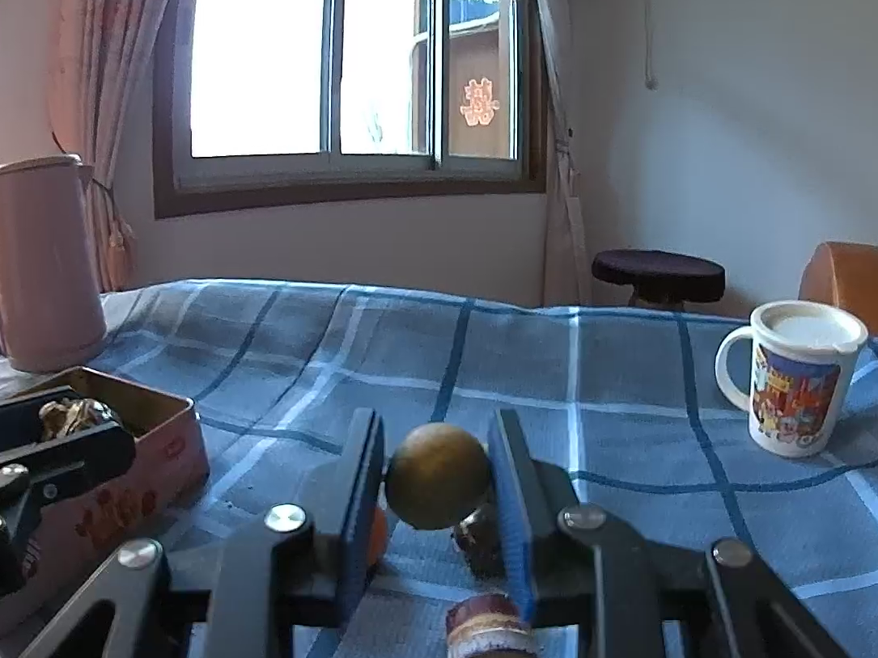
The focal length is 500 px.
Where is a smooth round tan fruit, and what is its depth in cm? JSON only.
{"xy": [438, 473], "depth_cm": 10.8}
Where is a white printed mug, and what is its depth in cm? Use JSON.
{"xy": [807, 345], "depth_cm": 25.8}
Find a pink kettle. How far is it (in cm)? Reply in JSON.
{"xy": [29, 265], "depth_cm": 40.1}
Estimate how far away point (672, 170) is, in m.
2.252
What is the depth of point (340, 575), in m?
0.068
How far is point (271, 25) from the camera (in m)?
1.358
